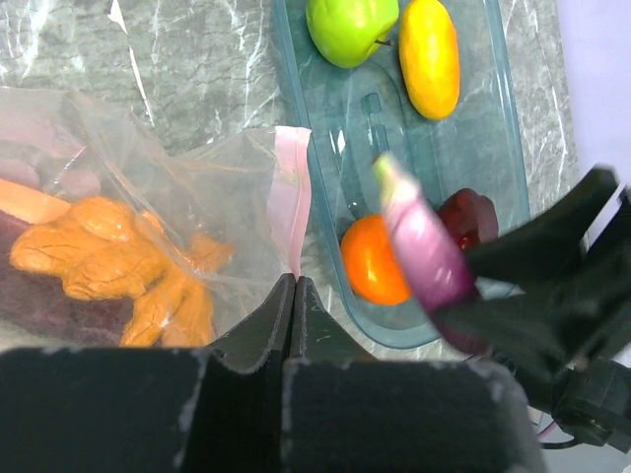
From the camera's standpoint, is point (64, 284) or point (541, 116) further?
point (541, 116)

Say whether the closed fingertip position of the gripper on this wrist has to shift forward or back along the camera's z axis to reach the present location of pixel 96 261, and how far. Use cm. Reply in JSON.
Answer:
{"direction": "forward", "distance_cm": 8.8}

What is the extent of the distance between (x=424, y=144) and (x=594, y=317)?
278 mm

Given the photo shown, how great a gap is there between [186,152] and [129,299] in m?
0.13

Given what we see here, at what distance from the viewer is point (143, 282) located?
0.25 meters

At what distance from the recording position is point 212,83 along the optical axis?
324 millimetres

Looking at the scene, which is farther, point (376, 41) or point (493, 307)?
point (376, 41)

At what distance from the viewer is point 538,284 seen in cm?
27.7

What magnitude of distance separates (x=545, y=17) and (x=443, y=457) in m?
0.70

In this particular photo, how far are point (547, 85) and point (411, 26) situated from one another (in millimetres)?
306

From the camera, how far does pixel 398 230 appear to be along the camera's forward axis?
0.25 metres

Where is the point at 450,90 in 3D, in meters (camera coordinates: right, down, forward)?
(0.138, -0.151, 0.389)

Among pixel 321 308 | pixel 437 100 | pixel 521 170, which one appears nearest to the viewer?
pixel 321 308

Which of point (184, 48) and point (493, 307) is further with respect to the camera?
point (184, 48)

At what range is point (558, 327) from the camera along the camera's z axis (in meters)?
0.22

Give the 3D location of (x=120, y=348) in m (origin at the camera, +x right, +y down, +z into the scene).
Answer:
(-0.017, 0.010, 0.034)

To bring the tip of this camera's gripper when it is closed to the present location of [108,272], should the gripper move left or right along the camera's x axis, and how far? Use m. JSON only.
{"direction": "left", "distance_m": 0.121}

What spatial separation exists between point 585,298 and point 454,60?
0.921 feet

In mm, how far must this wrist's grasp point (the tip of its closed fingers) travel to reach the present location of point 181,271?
146

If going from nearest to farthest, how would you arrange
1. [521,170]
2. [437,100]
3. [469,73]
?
[437,100]
[469,73]
[521,170]

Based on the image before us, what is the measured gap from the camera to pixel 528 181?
0.54 m

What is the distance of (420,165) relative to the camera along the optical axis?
436mm

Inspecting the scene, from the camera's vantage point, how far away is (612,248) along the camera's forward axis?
0.692 ft

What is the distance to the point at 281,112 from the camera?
0.35 m

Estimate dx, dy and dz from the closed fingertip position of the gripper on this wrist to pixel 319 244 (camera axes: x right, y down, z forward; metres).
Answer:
(0.012, -0.012, 0.227)

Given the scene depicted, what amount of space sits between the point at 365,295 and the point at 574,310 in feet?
0.56

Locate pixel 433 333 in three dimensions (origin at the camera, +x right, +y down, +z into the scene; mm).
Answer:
(109, 86, 352)
